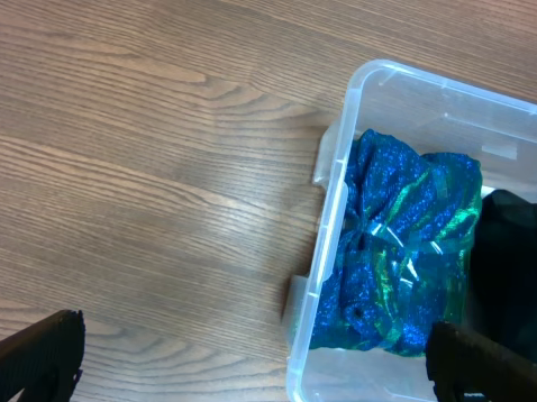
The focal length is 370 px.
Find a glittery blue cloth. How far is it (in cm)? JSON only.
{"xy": [396, 285], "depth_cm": 33.2}
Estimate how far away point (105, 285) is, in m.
0.377
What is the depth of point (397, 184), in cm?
34.3
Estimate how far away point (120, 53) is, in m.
0.394
